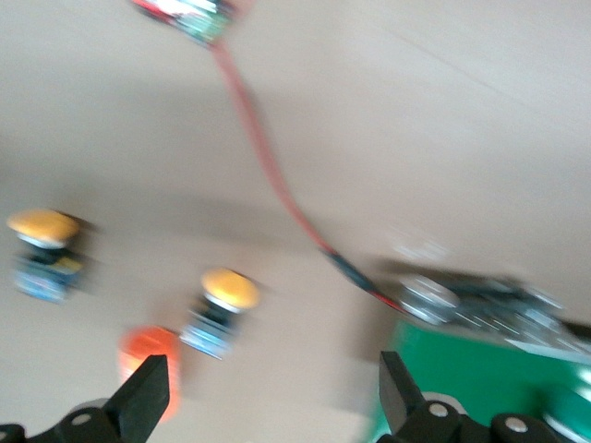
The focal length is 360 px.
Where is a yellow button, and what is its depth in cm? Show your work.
Pixel: (223, 283)
Opposite edges: (203, 275), (258, 302)
Size in pixels = √((258 − 203)² + (302 − 275)²) = 61 px
True size ≈ 5.8 cm
Depth = focal length × true size ÷ size in pixels = 360 × 5.8 ÷ 61 = 34.2 cm
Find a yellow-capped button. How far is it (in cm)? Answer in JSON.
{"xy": [46, 228], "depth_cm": 30.6}
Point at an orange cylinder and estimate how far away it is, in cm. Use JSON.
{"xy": [144, 341], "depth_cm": 34.7}
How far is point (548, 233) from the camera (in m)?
0.29
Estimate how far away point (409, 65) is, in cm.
25.8
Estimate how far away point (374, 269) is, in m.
0.32
